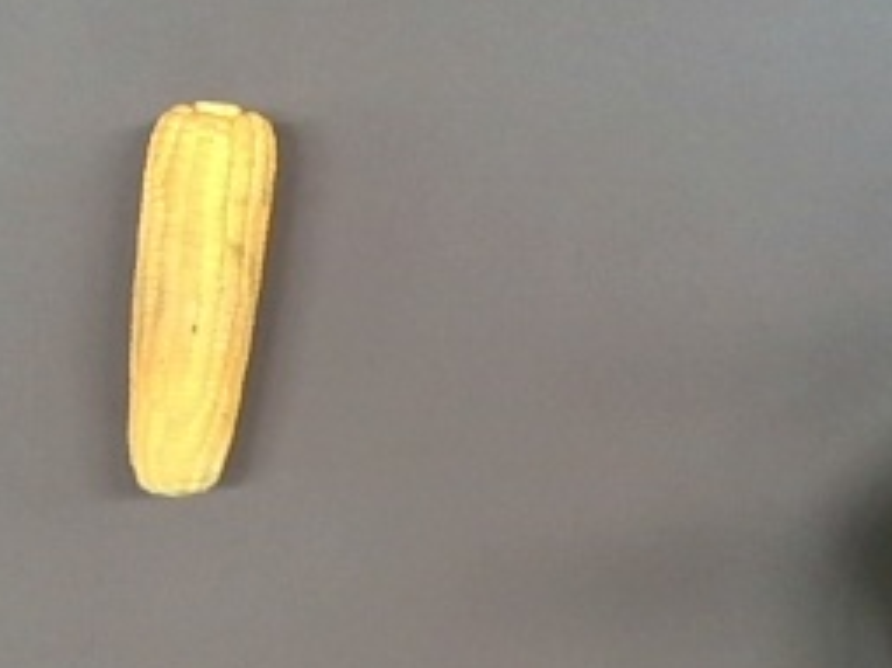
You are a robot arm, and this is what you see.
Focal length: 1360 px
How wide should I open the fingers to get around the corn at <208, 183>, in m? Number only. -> 0.047
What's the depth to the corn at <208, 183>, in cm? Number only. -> 51.1
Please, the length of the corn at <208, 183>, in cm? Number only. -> 15.6
